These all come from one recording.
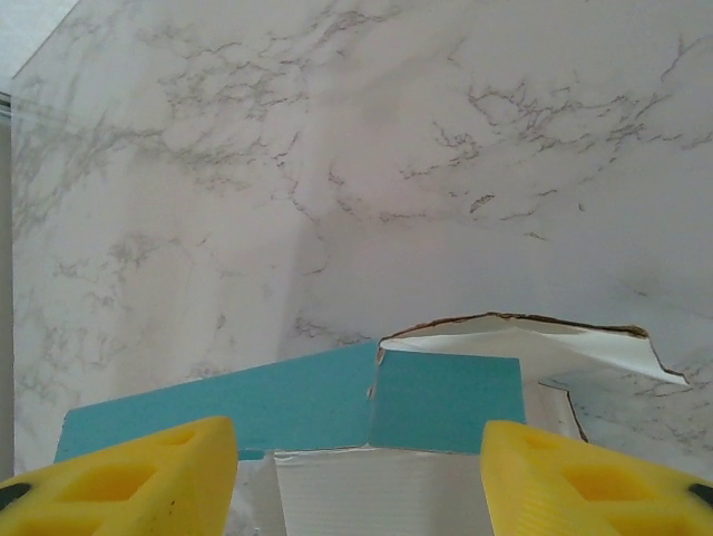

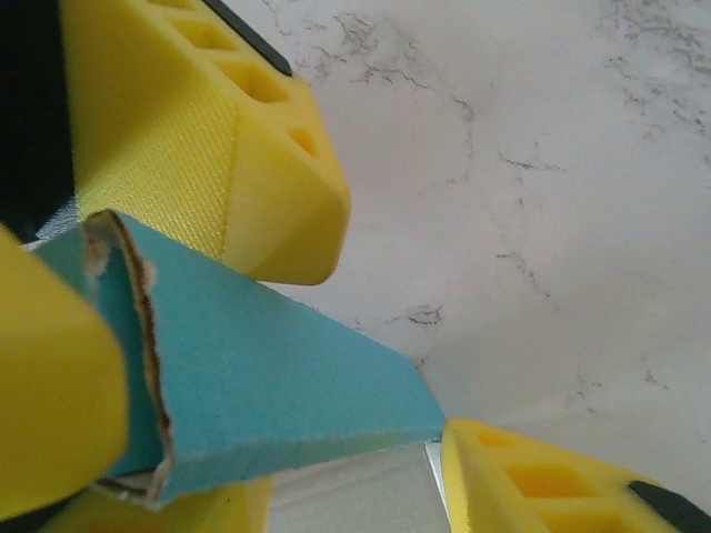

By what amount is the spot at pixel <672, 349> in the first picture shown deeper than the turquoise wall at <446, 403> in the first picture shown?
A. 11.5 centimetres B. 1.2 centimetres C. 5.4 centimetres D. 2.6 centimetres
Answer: C
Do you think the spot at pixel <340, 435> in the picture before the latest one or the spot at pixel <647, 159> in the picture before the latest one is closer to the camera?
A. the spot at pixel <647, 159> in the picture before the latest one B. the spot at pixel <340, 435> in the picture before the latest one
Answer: B
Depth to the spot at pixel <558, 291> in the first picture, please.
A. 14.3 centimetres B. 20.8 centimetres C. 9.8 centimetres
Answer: B
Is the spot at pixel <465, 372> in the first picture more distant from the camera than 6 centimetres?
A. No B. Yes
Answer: B
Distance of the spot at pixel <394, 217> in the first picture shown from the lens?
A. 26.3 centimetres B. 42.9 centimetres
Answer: A
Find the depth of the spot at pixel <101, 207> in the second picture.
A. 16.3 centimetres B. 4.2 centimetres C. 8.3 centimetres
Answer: C
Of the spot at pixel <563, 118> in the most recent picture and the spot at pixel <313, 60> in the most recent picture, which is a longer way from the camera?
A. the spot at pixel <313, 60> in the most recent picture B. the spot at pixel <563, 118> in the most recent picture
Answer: A
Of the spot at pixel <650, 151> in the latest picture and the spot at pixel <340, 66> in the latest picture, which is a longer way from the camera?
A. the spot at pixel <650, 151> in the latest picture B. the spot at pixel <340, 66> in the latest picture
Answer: B
